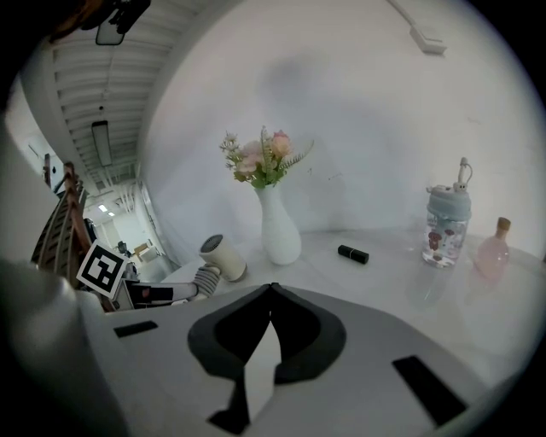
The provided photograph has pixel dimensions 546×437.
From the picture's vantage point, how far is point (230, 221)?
0.686m

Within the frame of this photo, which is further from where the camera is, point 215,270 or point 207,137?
point 207,137

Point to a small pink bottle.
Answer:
[498, 247]

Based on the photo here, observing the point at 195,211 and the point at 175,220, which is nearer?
the point at 195,211

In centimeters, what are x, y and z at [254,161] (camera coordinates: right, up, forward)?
(-3.2, 10.7, 22.4)

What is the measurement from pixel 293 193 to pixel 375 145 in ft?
0.976

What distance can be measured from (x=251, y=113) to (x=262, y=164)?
35.4 cm

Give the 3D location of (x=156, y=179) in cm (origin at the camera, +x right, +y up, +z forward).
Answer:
(-136.2, 47.2, 117.9)

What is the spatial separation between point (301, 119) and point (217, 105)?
0.421 metres

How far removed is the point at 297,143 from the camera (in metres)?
0.375

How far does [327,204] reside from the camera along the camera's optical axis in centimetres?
40.1

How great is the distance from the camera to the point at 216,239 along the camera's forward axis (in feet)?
0.917

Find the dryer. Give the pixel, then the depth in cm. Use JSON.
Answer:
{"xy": [223, 256], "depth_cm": 25.7}

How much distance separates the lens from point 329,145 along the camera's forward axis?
1.085ft

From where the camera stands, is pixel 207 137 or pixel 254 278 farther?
pixel 207 137

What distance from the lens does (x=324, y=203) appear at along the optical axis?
406 mm

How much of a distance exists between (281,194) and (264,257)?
0.770 feet

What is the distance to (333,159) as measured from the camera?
340mm

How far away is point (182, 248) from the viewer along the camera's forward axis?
1444 mm
